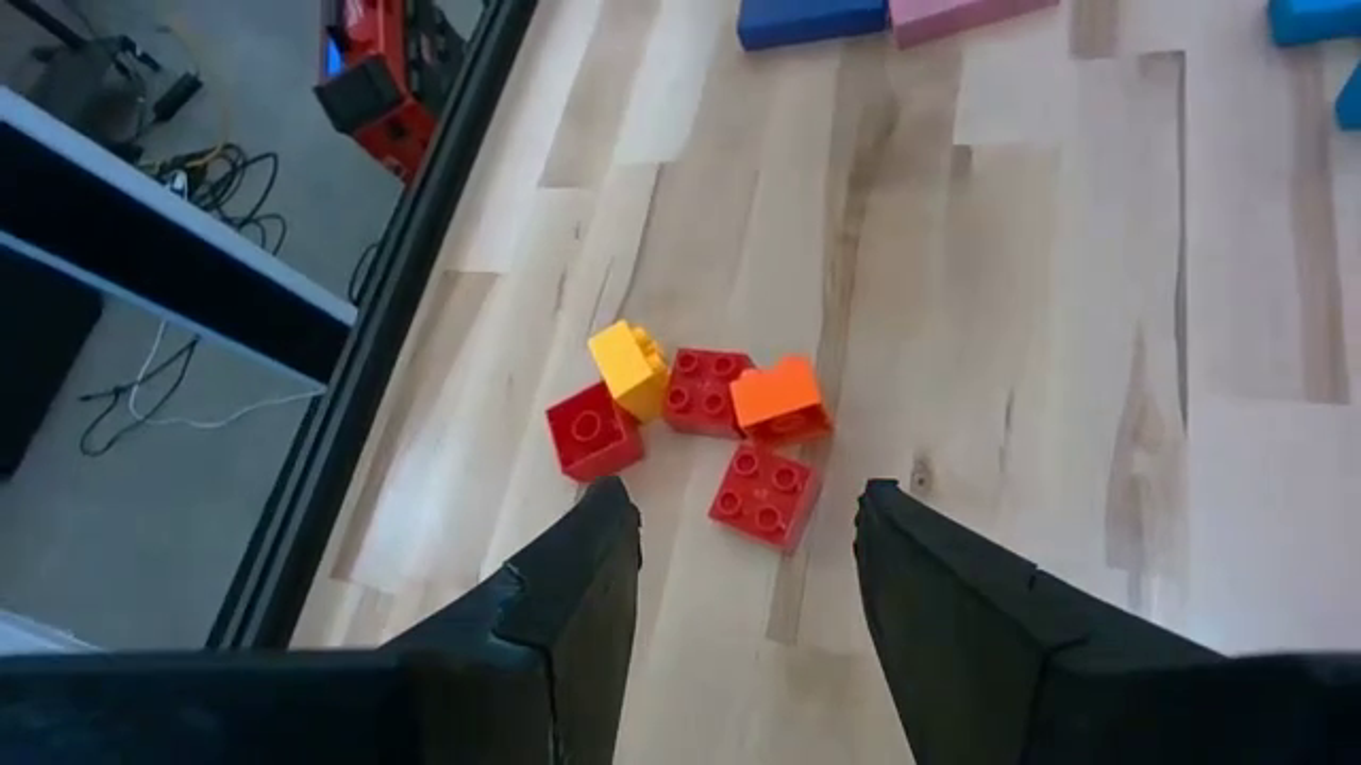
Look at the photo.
Question: The yellow cube: how long?
Answer: 42 mm.

Question: open gripper how much for the yellow cube?
Answer: 25 mm.

Question: Width of the orange brick please.
Answer: 31 mm.

Question: How long would a straight line from the yellow cube at (626, 351) to the orange brick at (777, 396) be?
Answer: 69 mm.

